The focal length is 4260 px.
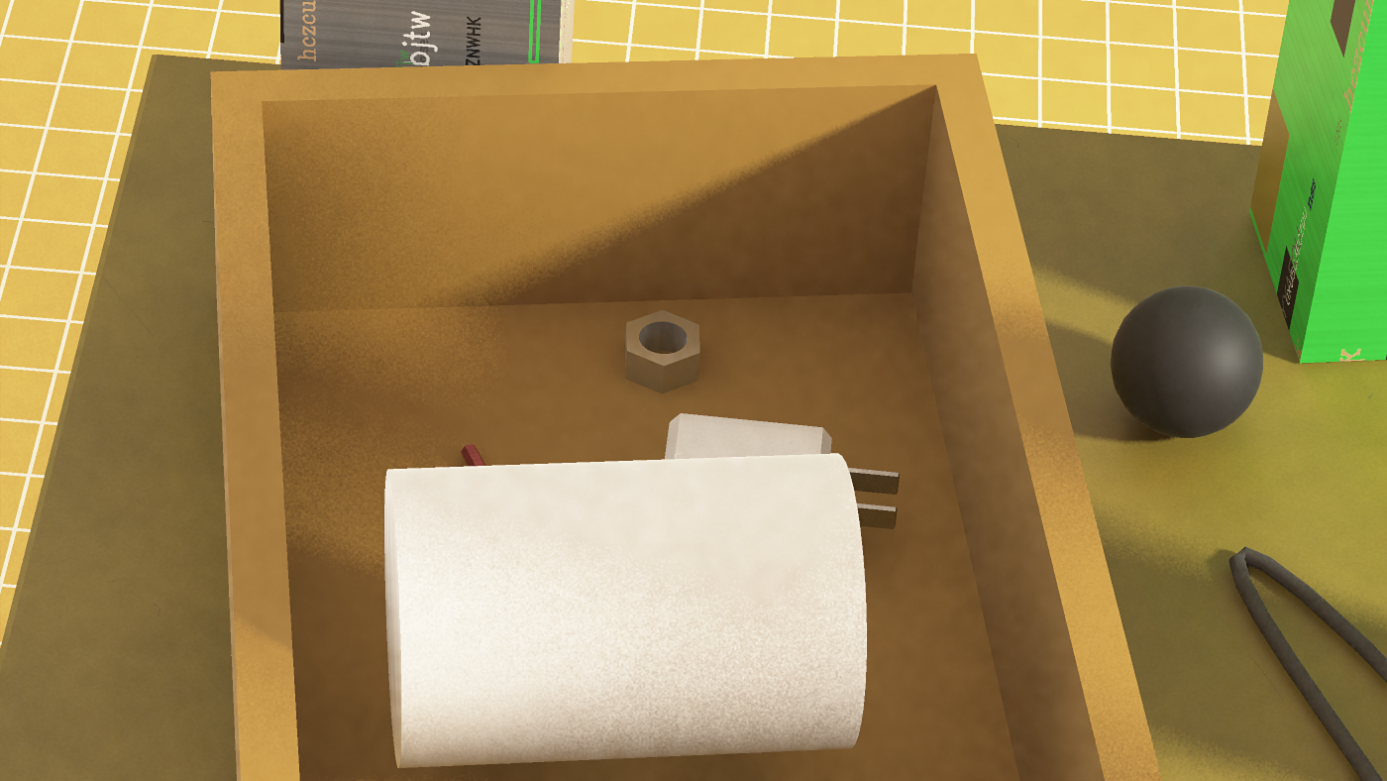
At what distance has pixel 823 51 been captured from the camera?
2.661 metres

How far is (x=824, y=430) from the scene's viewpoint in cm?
107.6

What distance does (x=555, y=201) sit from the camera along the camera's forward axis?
1.121 meters

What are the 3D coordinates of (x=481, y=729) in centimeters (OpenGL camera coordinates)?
(-4.7, -7.5, -94.6)

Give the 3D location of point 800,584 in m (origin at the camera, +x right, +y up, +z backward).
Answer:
(0.024, -0.043, -0.944)

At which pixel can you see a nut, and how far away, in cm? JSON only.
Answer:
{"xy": [663, 338], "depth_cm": 113.1}

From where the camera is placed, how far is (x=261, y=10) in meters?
2.659

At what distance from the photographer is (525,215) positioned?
1123mm

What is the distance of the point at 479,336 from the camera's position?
113.4cm

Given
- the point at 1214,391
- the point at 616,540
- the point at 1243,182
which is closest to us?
the point at 616,540

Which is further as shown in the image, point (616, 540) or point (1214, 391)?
point (1214, 391)

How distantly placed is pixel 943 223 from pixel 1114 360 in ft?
0.190

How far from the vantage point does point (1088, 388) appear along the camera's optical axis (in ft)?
3.731

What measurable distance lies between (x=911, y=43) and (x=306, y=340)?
157.4 cm

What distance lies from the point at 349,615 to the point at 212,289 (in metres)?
0.131

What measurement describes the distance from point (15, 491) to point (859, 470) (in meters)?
1.319

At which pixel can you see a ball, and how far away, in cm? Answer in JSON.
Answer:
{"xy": [1187, 362], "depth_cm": 109.7}

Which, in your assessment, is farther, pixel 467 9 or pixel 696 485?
pixel 467 9

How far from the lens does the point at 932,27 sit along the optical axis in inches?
105.71
